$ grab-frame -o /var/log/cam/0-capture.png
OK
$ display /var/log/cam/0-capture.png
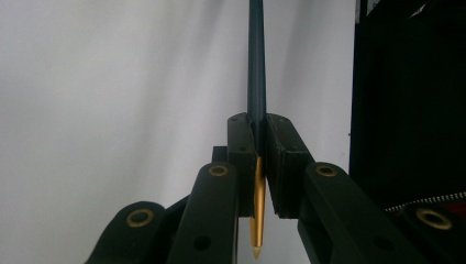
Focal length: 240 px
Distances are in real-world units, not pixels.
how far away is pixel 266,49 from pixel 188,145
About 4.1 inches.
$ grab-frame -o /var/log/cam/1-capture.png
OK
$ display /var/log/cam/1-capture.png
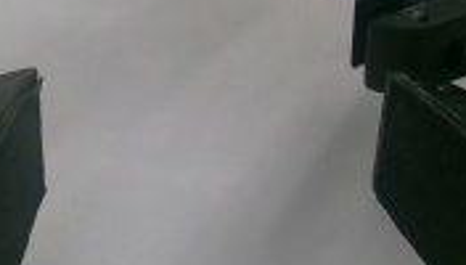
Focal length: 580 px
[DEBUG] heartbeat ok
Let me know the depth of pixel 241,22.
I'd estimate 9.7 inches.
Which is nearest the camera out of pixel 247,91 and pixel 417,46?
Pixel 417,46, I think.
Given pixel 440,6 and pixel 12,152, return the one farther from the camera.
The more distant is pixel 440,6.
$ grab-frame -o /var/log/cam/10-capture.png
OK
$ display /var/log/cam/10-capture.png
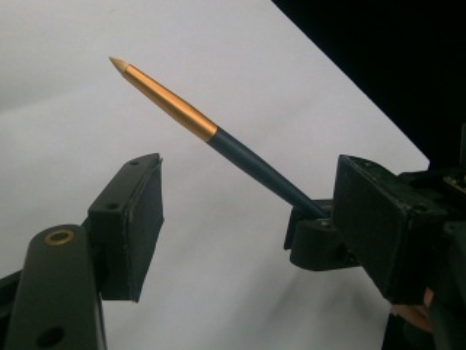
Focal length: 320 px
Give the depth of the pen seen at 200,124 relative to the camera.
It's roughly 4.2 inches from the lens.
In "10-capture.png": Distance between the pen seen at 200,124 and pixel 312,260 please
That's roughly 3.0 inches.
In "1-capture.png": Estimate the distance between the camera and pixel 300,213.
Depth: 8.8 inches.
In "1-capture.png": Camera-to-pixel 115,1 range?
Around 8.5 inches.
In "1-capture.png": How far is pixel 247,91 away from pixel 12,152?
Around 6.2 inches, point to point.
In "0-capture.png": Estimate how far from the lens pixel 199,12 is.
Looks like 7.5 inches.
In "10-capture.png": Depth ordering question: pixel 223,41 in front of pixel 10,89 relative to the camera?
no
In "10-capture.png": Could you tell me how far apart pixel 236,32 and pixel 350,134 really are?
6.9 inches
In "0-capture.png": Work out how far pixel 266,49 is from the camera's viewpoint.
Estimated at 7.9 inches.
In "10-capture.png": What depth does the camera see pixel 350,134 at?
Maybe 14.7 inches.
